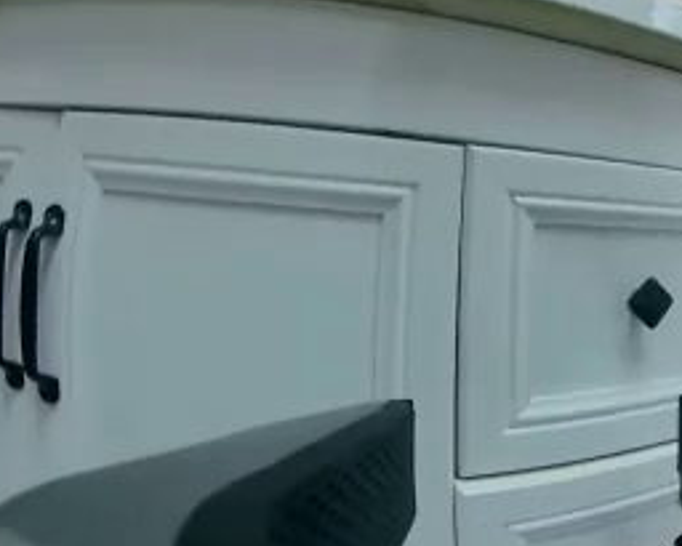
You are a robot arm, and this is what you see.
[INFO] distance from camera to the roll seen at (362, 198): not found
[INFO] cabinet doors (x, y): (235, 304)
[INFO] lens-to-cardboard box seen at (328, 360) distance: cardboard box not found
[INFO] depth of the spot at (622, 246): 23.6 cm
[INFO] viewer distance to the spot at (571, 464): 24.6 cm
